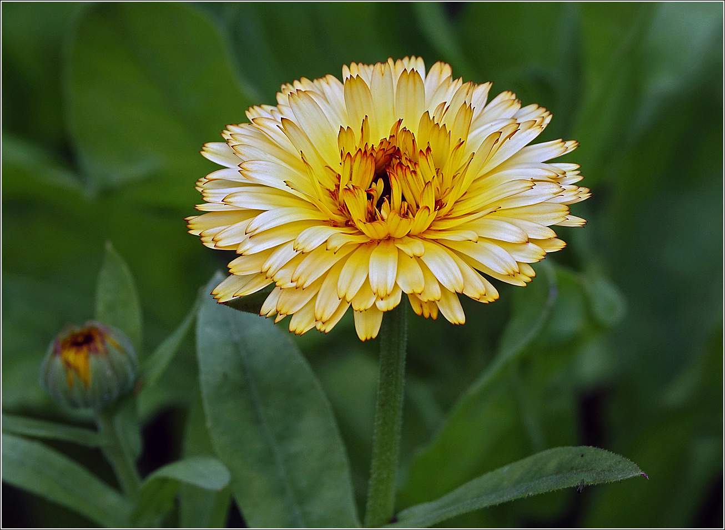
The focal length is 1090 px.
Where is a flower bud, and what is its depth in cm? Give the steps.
Location: (89, 366)
Edge pixels: (40, 380), (135, 352)
Apparent size = √((135 − 40)² + (380 − 352)²) = 99 px
Real size ≈ 1.7 cm
Distance from the camera = focal length × real size ÷ apparent size = 1090 × 1.7 ÷ 99 = 18.7 cm
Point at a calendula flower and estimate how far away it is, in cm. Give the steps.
Location: (385, 196)
Edge pixels: (187, 220), (576, 173)
Apparent size = √((576 − 187)² + (220 − 173)²) = 392 px
Real size ≈ 5.8 cm
Distance from the camera = focal length × real size ÷ apparent size = 1090 × 5.8 ÷ 392 = 16.1 cm
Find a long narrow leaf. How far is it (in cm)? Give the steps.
Location: (117, 296)
Edge pixels: (106, 243), (136, 349)
Apparent size = √((136 − 106)² + (349 − 243)²) = 110 px
Real size ≈ 2.1 cm
Distance from the camera = focal length × real size ÷ apparent size = 1090 × 2.1 ÷ 110 = 20.8 cm
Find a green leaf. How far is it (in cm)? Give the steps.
Location: (482, 402)
Edge pixels: (421, 500), (554, 272)
Apparent size = √((554 − 421)² + (500 − 272)²) = 264 px
Real size ≈ 5.4 cm
Distance from the camera = focal length × real size ÷ apparent size = 1090 × 5.4 ÷ 264 = 22.3 cm
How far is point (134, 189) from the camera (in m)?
0.28
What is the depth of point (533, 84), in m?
0.28
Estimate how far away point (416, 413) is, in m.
0.28
